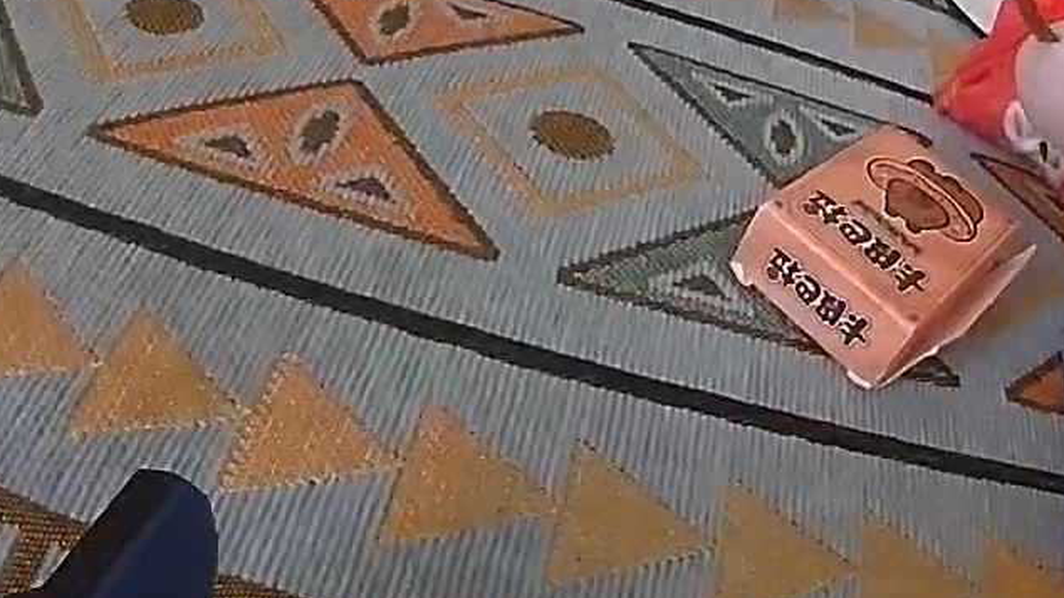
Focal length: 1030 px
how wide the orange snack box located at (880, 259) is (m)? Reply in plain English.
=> The real width of the orange snack box located at (880, 259) is roughly 0.047 meters.
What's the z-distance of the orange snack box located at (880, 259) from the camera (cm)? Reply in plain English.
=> Along the camera's viewing axis, the orange snack box located at (880, 259) is 19.9 centimeters out.
